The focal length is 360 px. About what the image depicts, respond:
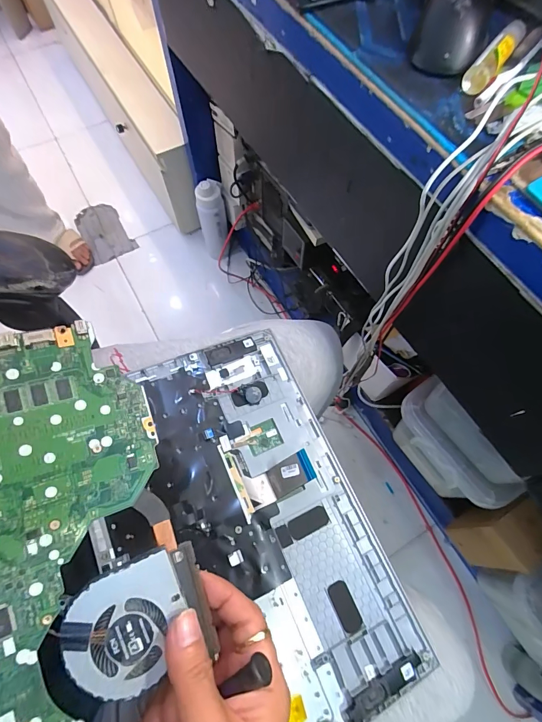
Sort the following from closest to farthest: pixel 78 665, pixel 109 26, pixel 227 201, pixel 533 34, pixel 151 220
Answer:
pixel 78 665 < pixel 533 34 < pixel 227 201 < pixel 109 26 < pixel 151 220

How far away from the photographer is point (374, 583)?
0.335 metres

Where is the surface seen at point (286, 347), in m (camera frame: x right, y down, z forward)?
(0.019, -0.016, 0.428)

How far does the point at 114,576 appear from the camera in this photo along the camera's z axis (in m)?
0.215

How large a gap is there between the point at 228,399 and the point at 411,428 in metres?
0.464

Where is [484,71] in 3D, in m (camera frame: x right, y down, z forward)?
(0.183, -0.249, 0.308)

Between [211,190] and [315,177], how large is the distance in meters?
0.431

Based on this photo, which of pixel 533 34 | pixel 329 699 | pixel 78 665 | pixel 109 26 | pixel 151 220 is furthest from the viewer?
pixel 151 220

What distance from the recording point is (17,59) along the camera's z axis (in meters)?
1.831

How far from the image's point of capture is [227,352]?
0.406 meters

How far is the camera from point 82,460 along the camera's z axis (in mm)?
225

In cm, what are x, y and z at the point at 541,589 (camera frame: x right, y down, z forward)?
(43.9, 37.2, 58.0)

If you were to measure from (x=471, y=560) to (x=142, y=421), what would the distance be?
2.583ft

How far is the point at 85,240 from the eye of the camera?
1.219m

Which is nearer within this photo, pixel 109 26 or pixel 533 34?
pixel 533 34

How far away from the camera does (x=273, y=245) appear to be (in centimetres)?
101.0

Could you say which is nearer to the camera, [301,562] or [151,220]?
[301,562]

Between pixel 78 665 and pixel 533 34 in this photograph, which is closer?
pixel 78 665

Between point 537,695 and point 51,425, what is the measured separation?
1026 mm

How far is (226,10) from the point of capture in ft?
1.643

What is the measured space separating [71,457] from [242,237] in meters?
1.040

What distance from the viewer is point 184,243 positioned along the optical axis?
1.214m

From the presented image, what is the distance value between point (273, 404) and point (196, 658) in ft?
0.758
